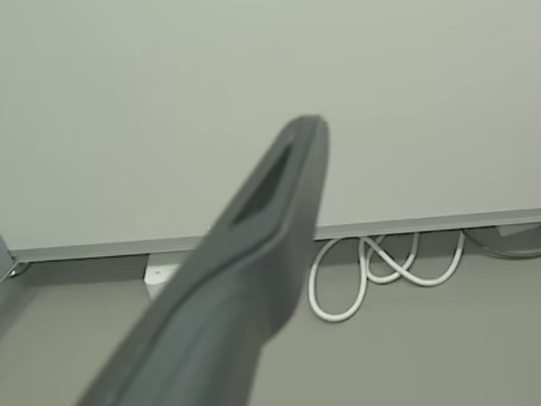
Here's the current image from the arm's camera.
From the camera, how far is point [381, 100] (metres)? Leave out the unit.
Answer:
0.722
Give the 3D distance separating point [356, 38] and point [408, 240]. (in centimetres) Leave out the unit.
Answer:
32.8
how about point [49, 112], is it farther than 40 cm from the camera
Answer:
Yes
